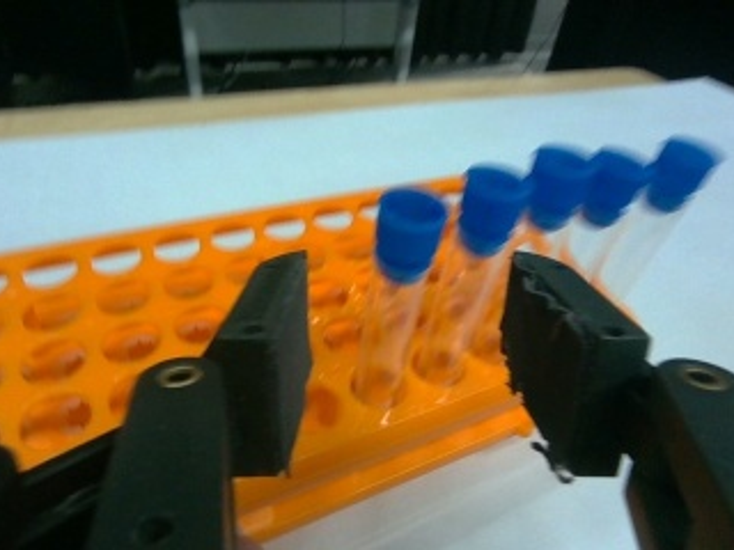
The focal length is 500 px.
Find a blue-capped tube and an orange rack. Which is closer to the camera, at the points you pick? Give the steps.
Blue-capped tube: pixel (411, 218), depth ≈ 10.8 cm
Orange rack: pixel (33, 331), depth ≈ 16.7 cm
Comparison: 10.8 < 16.7
Answer: blue-capped tube
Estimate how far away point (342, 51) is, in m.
2.220
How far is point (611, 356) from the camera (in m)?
0.071
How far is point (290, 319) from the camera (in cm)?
8.5
